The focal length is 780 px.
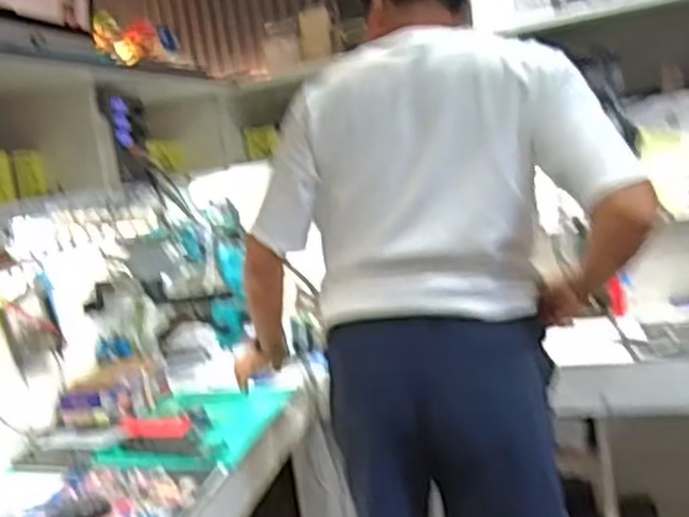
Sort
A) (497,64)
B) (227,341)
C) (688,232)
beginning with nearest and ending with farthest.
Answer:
(497,64)
(227,341)
(688,232)

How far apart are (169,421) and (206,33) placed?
48.70 inches

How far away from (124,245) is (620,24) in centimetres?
120.5

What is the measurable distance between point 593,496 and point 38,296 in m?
1.462

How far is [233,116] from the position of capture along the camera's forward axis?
6.804 feet

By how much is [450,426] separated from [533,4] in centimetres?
105.9

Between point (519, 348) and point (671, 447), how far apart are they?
1.003 m

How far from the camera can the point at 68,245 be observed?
174.7 cm

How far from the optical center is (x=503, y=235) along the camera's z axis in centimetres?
124.0

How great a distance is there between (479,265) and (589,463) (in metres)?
1.048

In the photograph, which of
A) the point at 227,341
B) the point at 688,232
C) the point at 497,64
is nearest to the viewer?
the point at 497,64

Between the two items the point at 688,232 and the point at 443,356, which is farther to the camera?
the point at 688,232

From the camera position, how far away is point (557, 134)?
1.227 meters

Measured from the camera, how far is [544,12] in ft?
6.200

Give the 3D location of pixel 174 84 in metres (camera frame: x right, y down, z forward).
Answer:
(-0.431, -0.435, 1.888)

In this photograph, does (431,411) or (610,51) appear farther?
(610,51)

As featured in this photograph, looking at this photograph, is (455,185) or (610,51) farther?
(610,51)

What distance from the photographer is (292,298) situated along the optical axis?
2.123 m

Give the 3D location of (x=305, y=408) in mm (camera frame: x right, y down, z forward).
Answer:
(-109, 359, 1911)

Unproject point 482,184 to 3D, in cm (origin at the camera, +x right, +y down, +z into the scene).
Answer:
(19.2, -11.3, 124.8)

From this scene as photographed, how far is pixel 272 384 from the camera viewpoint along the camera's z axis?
181.6cm

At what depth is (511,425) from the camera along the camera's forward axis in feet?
4.297

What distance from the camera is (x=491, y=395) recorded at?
1.305 metres
